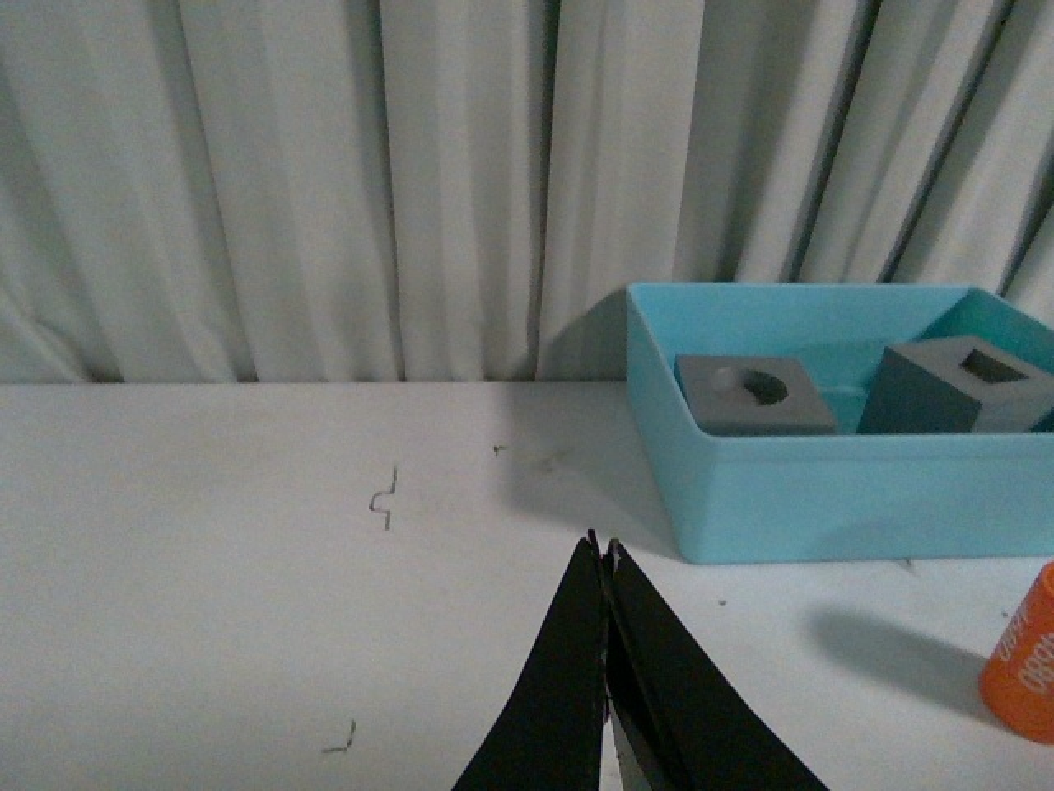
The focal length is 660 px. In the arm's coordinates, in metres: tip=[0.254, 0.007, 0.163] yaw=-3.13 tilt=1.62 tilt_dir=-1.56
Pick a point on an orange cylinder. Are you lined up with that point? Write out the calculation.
Orange cylinder: pixel (1018, 671)
Spot straight below the gripper: below the image
Offset right in the image ≈ 0.240 m
Offset up in the image ≈ 0.142 m
Image right, in the arm's axes = (cos(yaw), sin(yaw)) = (cos(-3.13), sin(-3.13)) = (-1.000, -0.012)
Image up, in the arm's axes = (-sin(yaw), cos(yaw)) = (0.012, -1.000)
Move = offset right × image right + offset up × image up = 0.240 × (-1.000, -0.012) + 0.142 × (0.012, -1.000) = (-0.238, -0.145) m
Goal = tip + move = (0.254, 0.007) + (-0.238, -0.145) = (0.016, -0.138) m
Distance to move = √((-0.238)² + (-0.145)²) = 0.279 m
Lined up (within 0.02 m)? 0.279 ≥ 0.02, so no
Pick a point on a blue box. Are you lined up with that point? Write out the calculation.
Blue box: pixel (931, 514)
Spot straight below the gripper: below the image
Offset right in the image ≈ 0.251 m
Offset up in the image ≈ 0.247 m
Image right, in the arm's axes = (cos(yaw), sin(yaw)) = (cos(-3.13), sin(-3.13)) = (-1.000, -0.012)
Image up, in the arm's axes = (-sin(yaw), cos(yaw)) = (0.012, -1.000)
Move = offset right × image right + offset up × image up = 0.251 × (-1.000, -0.012) + 0.247 × (0.012, -1.000) = (-0.248, -0.250) m
Goal = tip + move = (0.254, 0.007) + (-0.248, -0.250) = (0.006, -0.243) m
Distance to move = √((-0.248)² + (-0.250)²) = 0.352 m
Lined up (within 0.02 m)? 0.352 ≥ 0.02, so no
